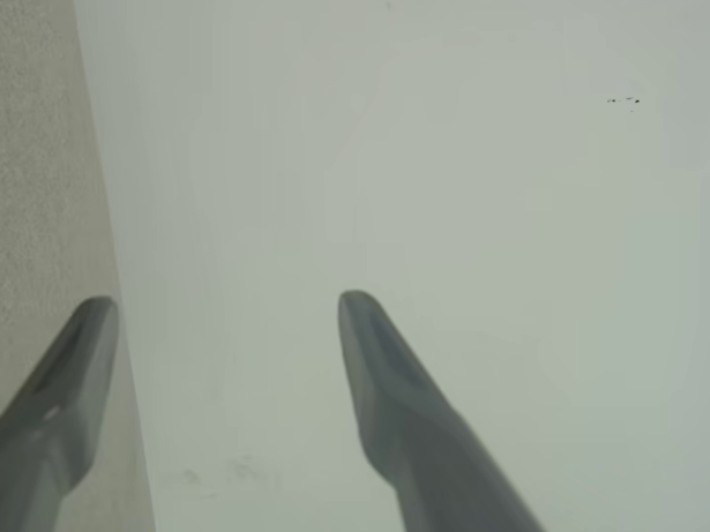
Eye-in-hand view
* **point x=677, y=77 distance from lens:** 63 centimeters.
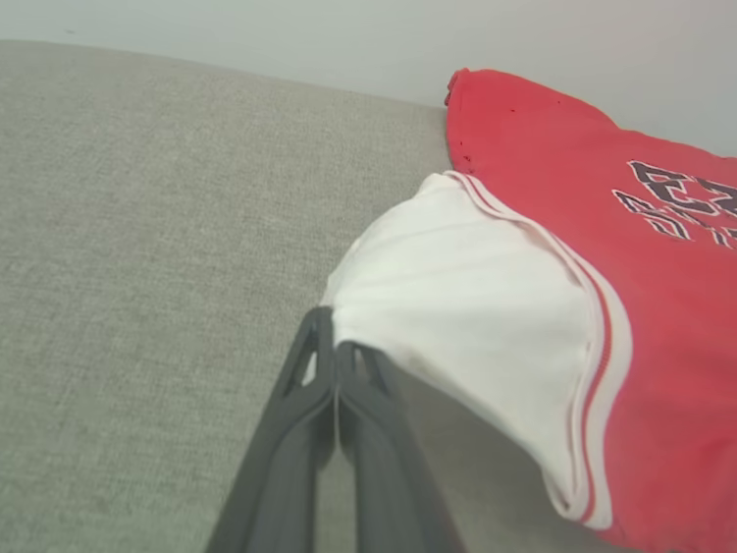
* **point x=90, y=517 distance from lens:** 13 centimeters.
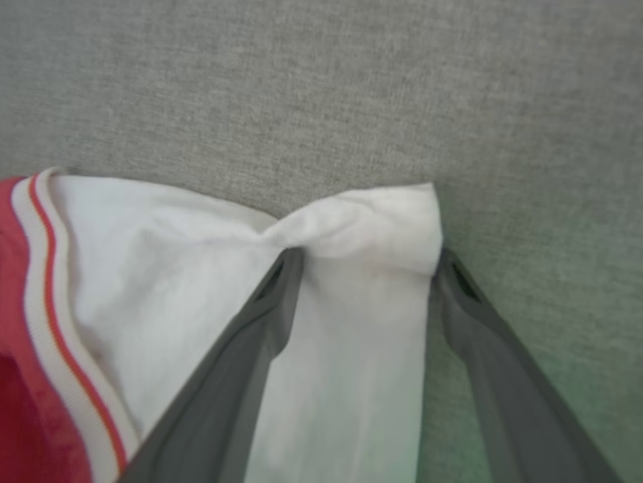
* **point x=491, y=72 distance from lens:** 9 centimeters.
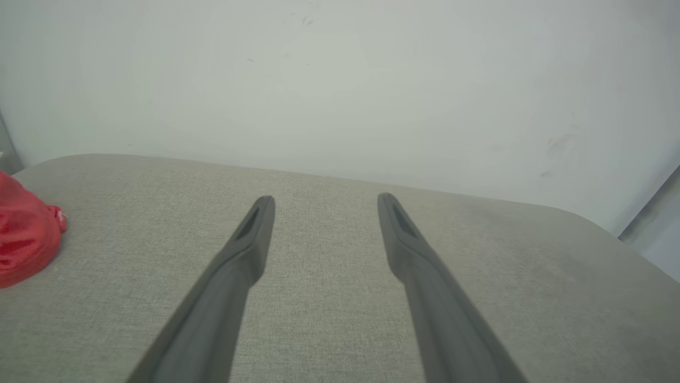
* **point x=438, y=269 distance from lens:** 7 centimeters.
